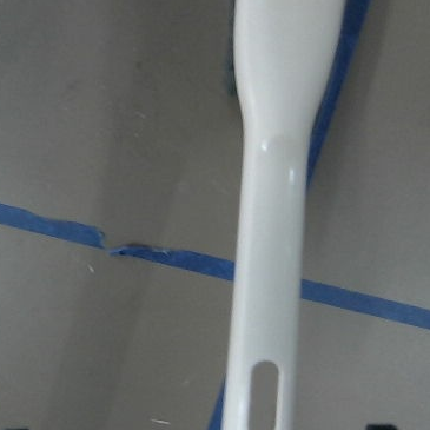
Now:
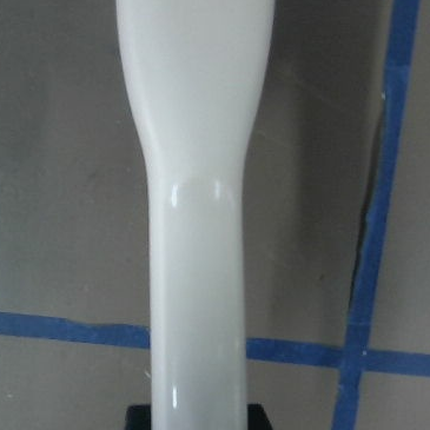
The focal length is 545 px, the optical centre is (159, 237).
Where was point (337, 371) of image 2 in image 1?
hidden
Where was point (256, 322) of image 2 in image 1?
[189, 237]
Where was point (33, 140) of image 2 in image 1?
[21, 47]
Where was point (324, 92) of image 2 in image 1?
hidden
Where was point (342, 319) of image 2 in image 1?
hidden
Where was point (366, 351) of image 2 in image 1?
hidden
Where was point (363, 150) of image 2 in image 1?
hidden
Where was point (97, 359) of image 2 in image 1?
[49, 250]
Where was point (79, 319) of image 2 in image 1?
[39, 213]
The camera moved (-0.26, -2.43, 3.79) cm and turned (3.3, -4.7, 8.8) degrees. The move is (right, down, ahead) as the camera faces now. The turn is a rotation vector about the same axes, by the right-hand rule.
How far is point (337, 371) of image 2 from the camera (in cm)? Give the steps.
In image 1: hidden, so can't triangulate
Depth by eye: about 23.0 cm
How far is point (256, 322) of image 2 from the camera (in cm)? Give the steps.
In image 1: (189, 237)
Lens distortion: small
With the camera's turn undone = (189, 237) rotated by (-3.3, 4.7, -8.8) degrees = (236, 260)
Disparity in y = 260 - 322 = -62 px
Pixels from centre = 260 - 237 = 23 px
Depth = (focal length * move down - pixels from centre * move ahead) / disparity = (545 * (-2.43) - 23 * 3.79) / (-62) = (-1324.35 - 87.17) / (-62) = -1411.52 / (-62) = 22.8 cm
